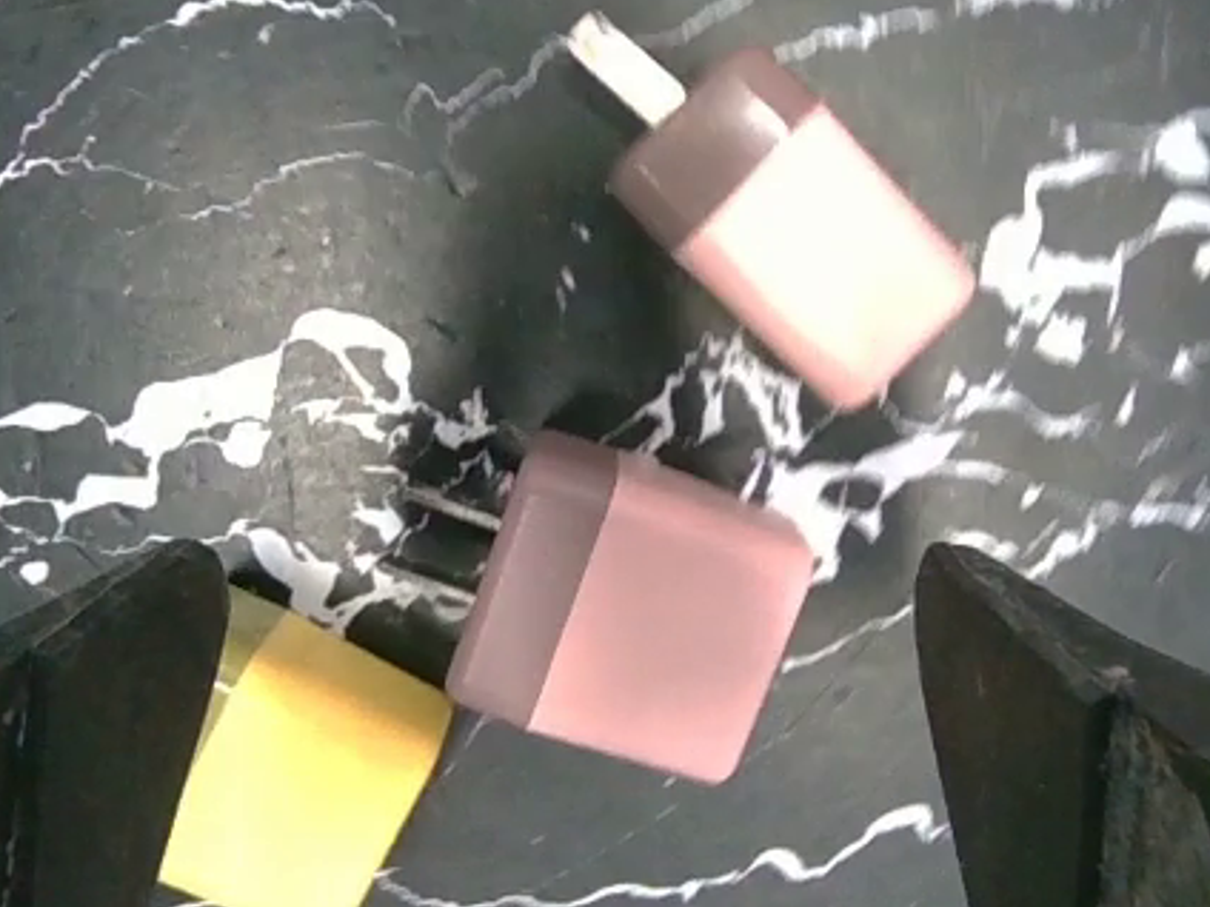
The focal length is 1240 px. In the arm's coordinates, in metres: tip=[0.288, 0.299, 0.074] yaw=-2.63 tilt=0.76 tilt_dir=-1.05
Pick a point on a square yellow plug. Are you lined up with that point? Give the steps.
Square yellow plug: pixel (326, 725)
Spot straight below the gripper: (571, 524)
Error right in the image ~ -0.037 m
Error up in the image ~ -0.032 m
Image right, in the arm's axes = (cos(yaw), sin(yaw)) = (cos(-2.63), sin(-2.63)) = (-0.872, -0.490)
Image up, in the arm's axes = (-sin(yaw), cos(yaw)) = (0.490, -0.872)
Move = error right * image right + error up * image up = -0.037 * (-0.872, -0.490) + (-0.032) * (0.490, -0.872) = (0.017, 0.046) m
Goal = tip + move = (0.288, 0.299) + (0.017, 0.046) = (0.305, 0.345) m
Length of the move = sqrt(0.017**2 + 0.046**2) = 0.049 m
Lined up (within 0.02 m)? 0.049 >= 0.02, so no
